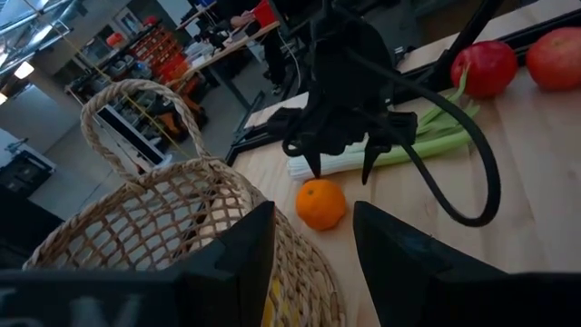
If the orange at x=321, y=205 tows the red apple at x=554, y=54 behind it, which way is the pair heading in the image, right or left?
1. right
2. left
2. left
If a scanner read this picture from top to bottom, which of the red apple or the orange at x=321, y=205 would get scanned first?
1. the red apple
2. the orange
1. the red apple
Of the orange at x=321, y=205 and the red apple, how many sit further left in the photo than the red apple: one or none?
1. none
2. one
2. one
